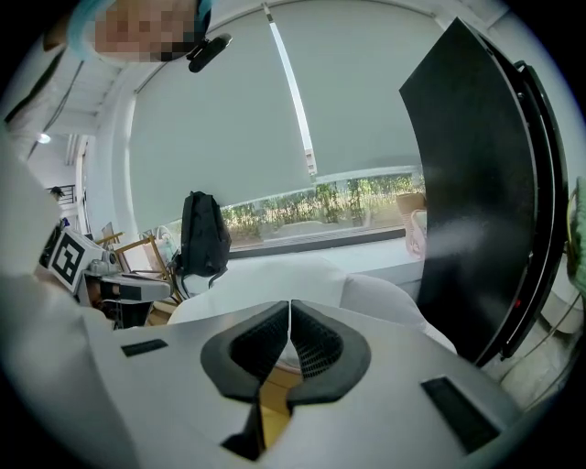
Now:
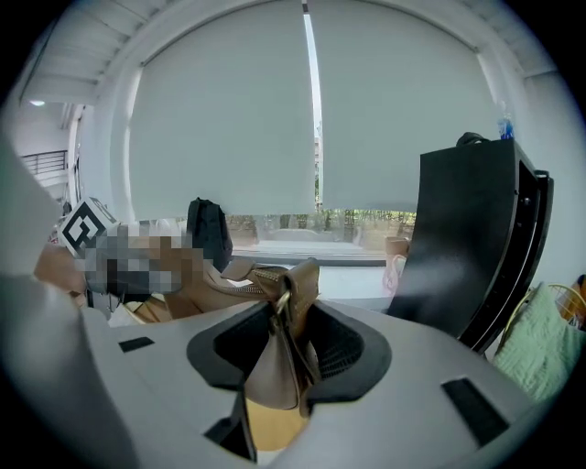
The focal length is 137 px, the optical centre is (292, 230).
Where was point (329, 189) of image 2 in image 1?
[321, 156]
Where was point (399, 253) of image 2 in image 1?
[416, 208]
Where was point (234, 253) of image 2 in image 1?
[236, 249]
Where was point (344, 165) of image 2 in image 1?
[331, 129]
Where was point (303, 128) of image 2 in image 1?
[284, 107]
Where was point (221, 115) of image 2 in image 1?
[207, 115]
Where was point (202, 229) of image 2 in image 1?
[197, 223]
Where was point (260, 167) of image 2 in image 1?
[248, 150]
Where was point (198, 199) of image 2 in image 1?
[192, 193]
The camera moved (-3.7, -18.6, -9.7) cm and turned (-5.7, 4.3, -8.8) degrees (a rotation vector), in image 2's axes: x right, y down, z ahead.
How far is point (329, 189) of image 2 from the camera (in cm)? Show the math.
Same point in image 1: (321, 156)
Lens distortion: too large to triangulate
Depth by eye: about 67.5 cm
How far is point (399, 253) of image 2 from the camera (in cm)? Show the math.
Same point in image 1: (416, 208)
Lens distortion: too large to triangulate
Depth by eye: about 61.8 cm
